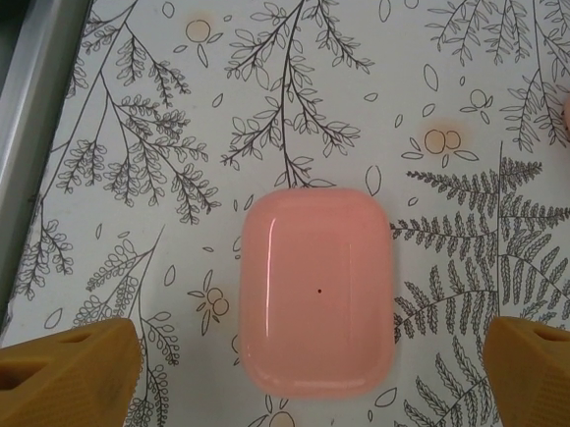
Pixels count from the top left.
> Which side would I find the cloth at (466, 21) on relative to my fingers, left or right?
right
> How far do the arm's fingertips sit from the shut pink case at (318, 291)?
around 16 mm
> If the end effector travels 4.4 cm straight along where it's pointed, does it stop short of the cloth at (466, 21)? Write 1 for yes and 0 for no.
1
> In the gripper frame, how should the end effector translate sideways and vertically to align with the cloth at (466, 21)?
right: 60 mm, then up: 67 mm
